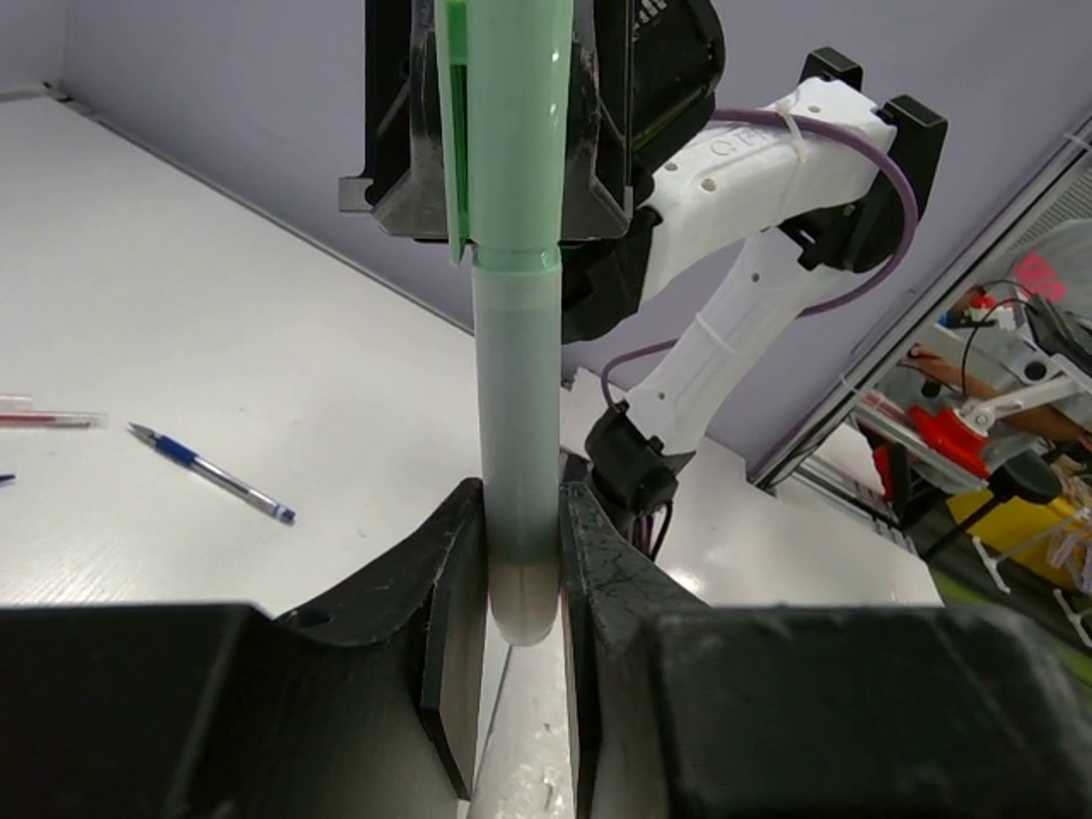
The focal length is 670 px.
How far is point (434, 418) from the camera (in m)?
0.69
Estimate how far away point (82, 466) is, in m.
0.45
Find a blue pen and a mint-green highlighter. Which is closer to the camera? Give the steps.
Blue pen: pixel (183, 456), depth ≈ 49.3 cm
Mint-green highlighter: pixel (502, 50), depth ≈ 7.4 cm
Depths: 7.4 < 49.3
Closer: mint-green highlighter
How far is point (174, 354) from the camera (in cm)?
57.0
